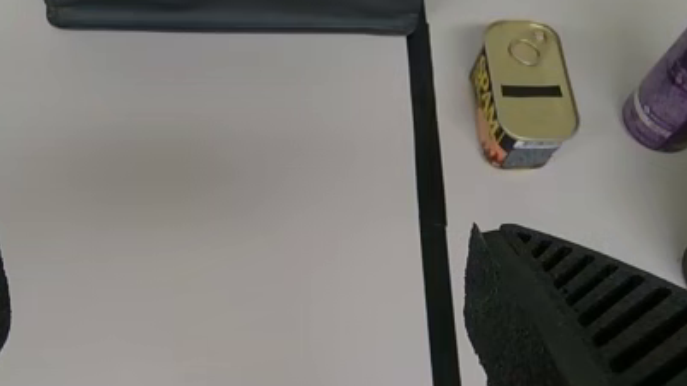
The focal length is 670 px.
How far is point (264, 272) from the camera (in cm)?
45.5
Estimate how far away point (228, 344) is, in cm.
43.5
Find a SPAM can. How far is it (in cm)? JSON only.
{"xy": [528, 116], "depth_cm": 45.5}
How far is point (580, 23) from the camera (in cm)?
55.0
